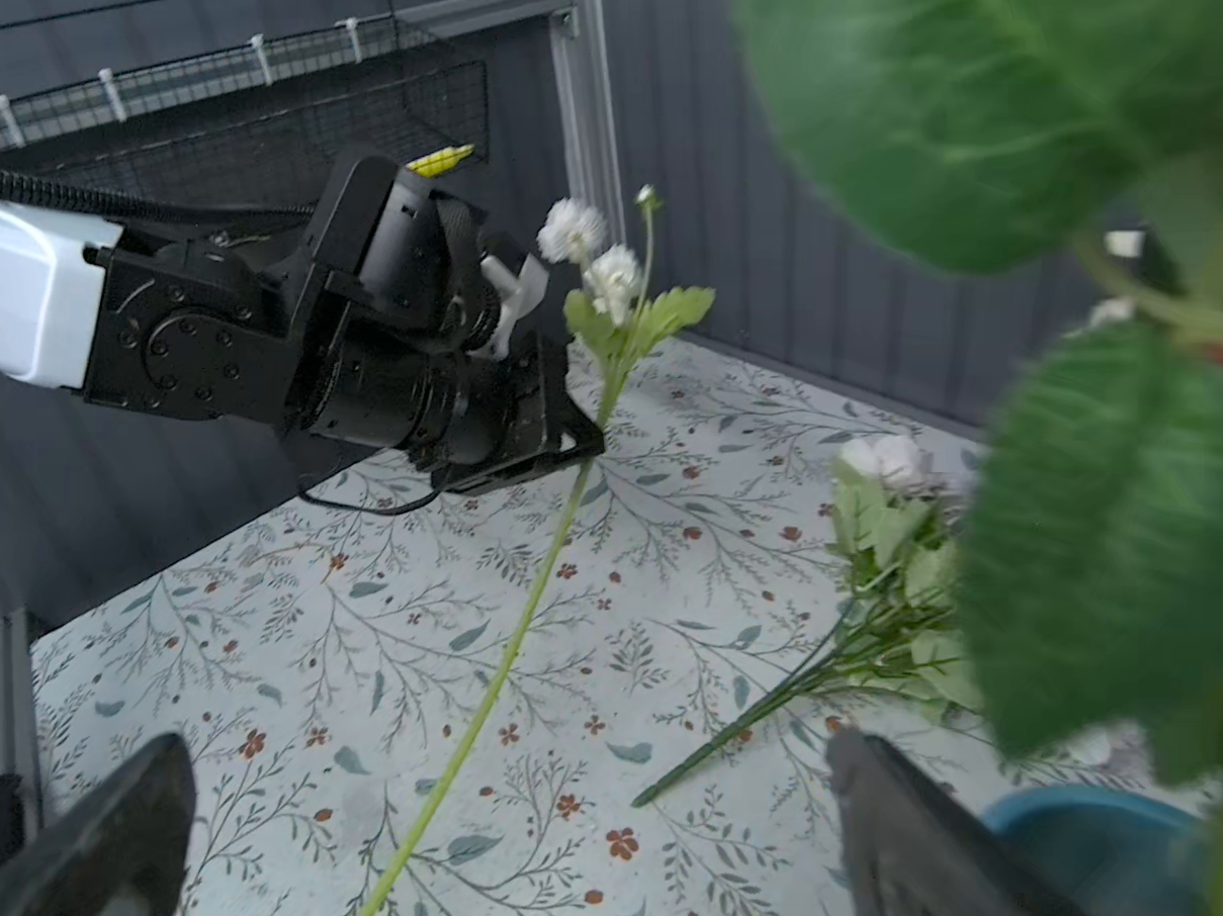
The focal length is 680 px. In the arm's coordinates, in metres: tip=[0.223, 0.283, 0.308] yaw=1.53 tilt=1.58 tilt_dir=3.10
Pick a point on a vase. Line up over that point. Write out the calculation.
Vase: pixel (1108, 842)
Spot straight below the gripper: below the picture
Gap right in the picture ~ 0.115 m
Gap up in the picture ~ 0.031 m
Picture right, in the arm's axes = (cos(yaw), sin(yaw)) = (cos(1.53), sin(1.53)) = (0.041, 0.999)
Picture up, in the arm's axes = (-sin(yaw), cos(yaw)) = (-0.999, 0.041)
Move = gap right * picture right + gap up * picture up = 0.115 * (0.041, 0.999) + 0.031 * (-0.999, 0.041) = (-0.026, 0.116) m
New position = tip + move = (0.223, 0.283) + (-0.026, 0.116) = (0.197, 0.399) m
Length of the move = sqrt((-0.026)**2 + 0.116**2) = 0.119 m
Already lined up (within 0.02 m)? 0.119 >= 0.02, so no
